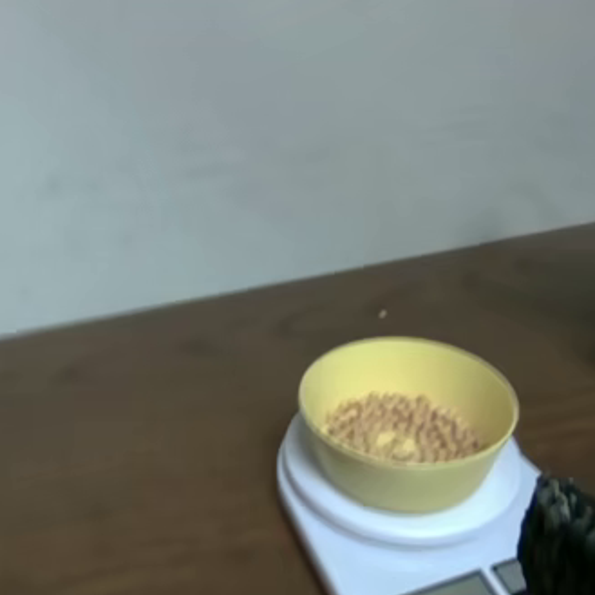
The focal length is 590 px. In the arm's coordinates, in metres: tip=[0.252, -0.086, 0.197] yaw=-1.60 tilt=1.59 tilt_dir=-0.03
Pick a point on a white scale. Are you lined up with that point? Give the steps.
White scale: pixel (422, 579)
Going straight down, the gripper lands: below the image
Gap right in the image ≈ 0.077 m
Gap up in the image ≈ 0.136 m
Image right, in the arm's axes = (cos(yaw), sin(yaw)) = (cos(-1.60), sin(-1.60)) = (-0.029, -1.000)
Image up, in the arm's axes = (-sin(yaw), cos(yaw)) = (1.000, -0.029)
Move = gap right * image right + gap up * image up = 0.077 * (-0.029, -1.000) + 0.136 * (1.000, -0.029) = (0.134, -0.081) m
New position = tip + move = (0.252, -0.086) + (0.134, -0.081) = (0.386, -0.167) m
Distance to move = sqrt(0.134^2 + (-0.081)^2) = 0.157 m
Lined up (within 0.02 m)? 0.157 >= 0.02, so no
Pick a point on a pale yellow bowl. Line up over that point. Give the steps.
Pale yellow bowl: pixel (415, 366)
Going straight down, the gripper lands: below the image
Gap right in the image ≈ 0.100 m
Gap up in the image ≈ 0.258 m
Image right, in the arm's axes = (cos(yaw), sin(yaw)) = (cos(-1.60), sin(-1.60)) = (-0.029, -1.000)
Image up, in the arm's axes = (-sin(yaw), cos(yaw)) = (1.000, -0.029)
Move = gap right * image right + gap up * image up = 0.100 * (-0.029, -1.000) + 0.258 * (1.000, -0.029) = (0.255, -0.107) m
New position = tip + move = (0.252, -0.086) + (0.255, -0.107) = (0.507, -0.193) m
Distance to move = sqrt(0.255^2 + (-0.107)^2) = 0.277 m
Lined up before moving (within 0.02 m)? 0.277 >= 0.02, so no
